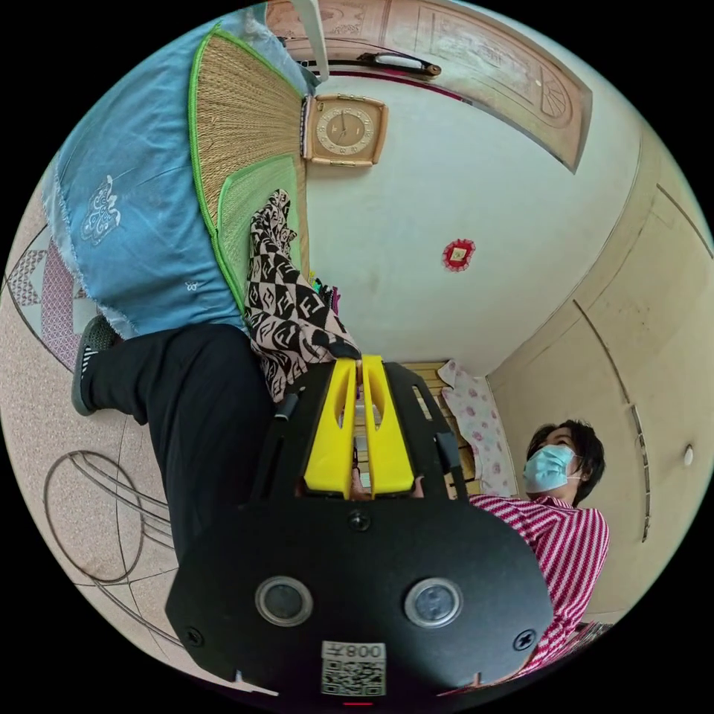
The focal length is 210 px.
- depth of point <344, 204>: 104.5 cm
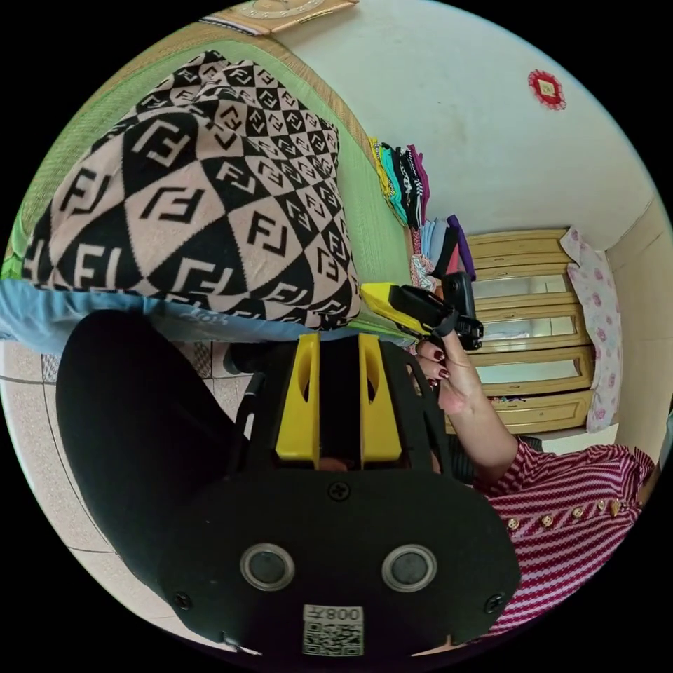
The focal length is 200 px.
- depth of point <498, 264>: 135.5 cm
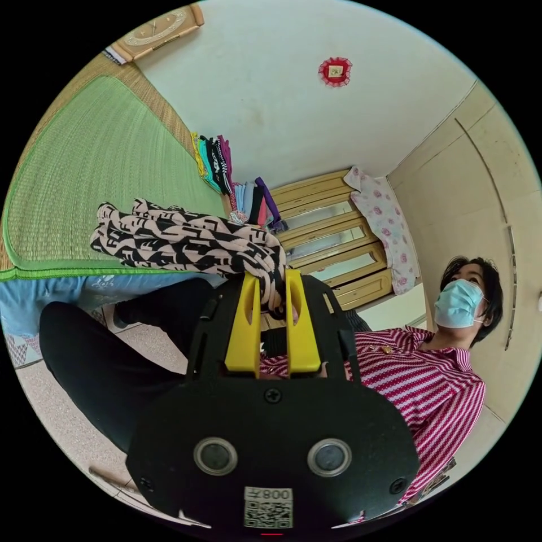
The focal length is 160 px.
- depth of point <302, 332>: 7.5 cm
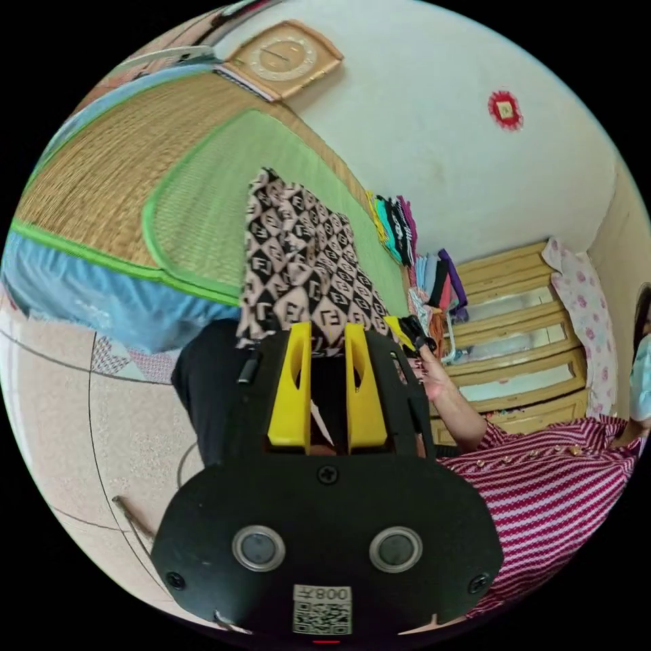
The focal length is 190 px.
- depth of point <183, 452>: 51.4 cm
